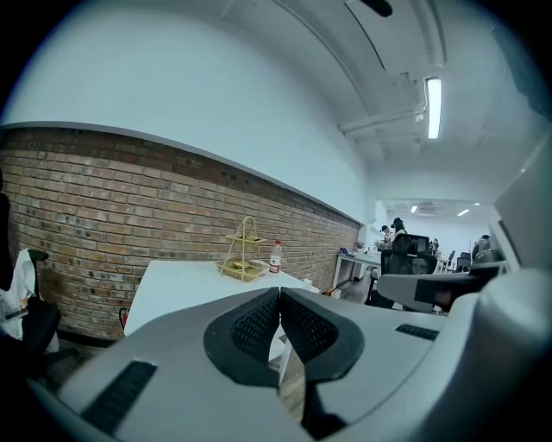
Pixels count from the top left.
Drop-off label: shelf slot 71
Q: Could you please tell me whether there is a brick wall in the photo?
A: Yes, there is a brick wall in the photo.
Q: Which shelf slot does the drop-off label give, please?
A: The label gives shelf slot 71.
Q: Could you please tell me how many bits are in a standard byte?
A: Eight bits.
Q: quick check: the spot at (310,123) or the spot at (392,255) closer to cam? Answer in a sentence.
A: Pretty sure it's the spot at (392,255).
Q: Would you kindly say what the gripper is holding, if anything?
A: Nothing that can be seen.
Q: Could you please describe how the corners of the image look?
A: The corners are dark, as the wide-angle view is rounded off there.
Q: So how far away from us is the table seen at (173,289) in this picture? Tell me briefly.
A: 0.41 meters.
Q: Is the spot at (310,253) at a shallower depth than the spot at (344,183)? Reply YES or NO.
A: YES
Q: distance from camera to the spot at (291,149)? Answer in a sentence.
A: It's roughly 1.07 meters from the lens.
